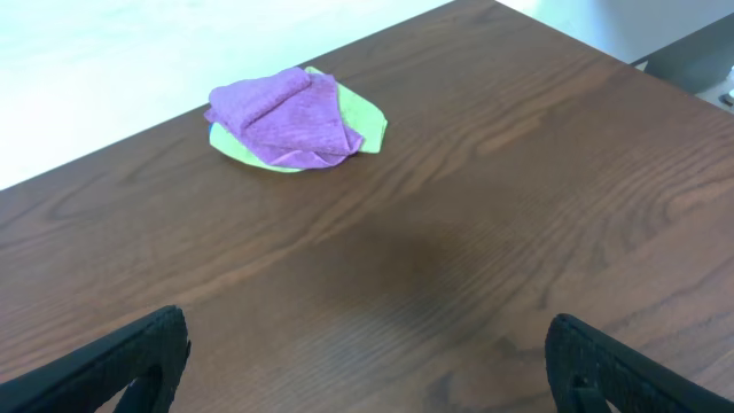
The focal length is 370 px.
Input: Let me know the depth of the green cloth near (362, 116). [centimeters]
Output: 48.5 centimeters
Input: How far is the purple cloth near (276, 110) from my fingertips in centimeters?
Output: 40.1 centimeters
